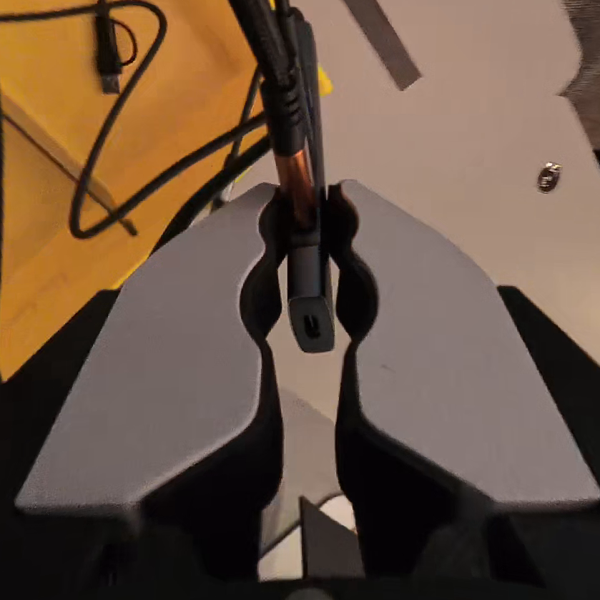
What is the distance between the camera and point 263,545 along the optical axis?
640 millimetres

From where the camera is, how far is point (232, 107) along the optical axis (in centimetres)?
38.2

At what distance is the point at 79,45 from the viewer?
1.139 ft

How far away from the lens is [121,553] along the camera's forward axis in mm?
67

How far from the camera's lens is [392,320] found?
0.297ft
